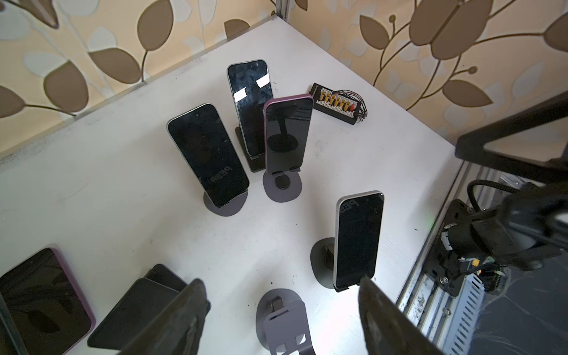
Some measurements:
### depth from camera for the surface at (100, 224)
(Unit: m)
0.348 m or so.

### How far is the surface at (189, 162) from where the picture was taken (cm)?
That's 28.4 cm.

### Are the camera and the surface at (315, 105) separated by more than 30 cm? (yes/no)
yes

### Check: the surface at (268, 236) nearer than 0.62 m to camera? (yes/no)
yes

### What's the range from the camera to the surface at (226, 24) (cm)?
The camera is 59.1 cm from the surface at (226, 24).

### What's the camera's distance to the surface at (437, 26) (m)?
Roughly 0.479 m.

